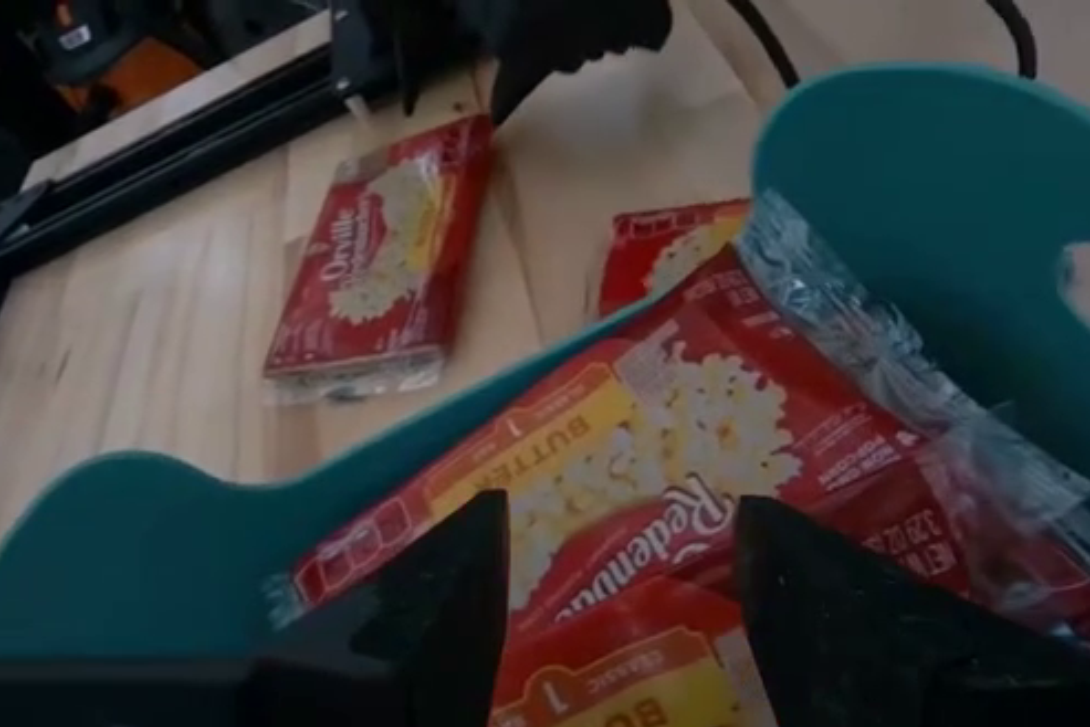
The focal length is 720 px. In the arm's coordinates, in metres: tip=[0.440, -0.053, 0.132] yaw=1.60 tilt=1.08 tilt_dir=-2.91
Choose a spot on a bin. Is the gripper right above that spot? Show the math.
Bin: at (918, 188)
Where the gripper would land: (686, 613)
Error right in the picture: about 0.069 m
Error up in the picture: about 0.098 m
Picture right, in the arm's axes = (cos(yaw), sin(yaw)) = (cos(1.60), sin(1.60)) = (-0.029, 1.000)
Picture up, in the arm's axes = (-sin(yaw), cos(yaw)) = (-1.000, -0.029)
Move = error right * picture right + error up * picture up = 0.069 * (-0.029, 1.000) + 0.098 * (-1.000, -0.029) = (-0.100, 0.066) m
Target = tip + move = (0.440, -0.053) + (-0.100, 0.066) = (0.340, 0.013) m
Distance to move = sqrt((-0.100)^2 + 0.066^2) = 0.120 m
Lined up (within 0.02 m)? 0.120 >= 0.02, so no
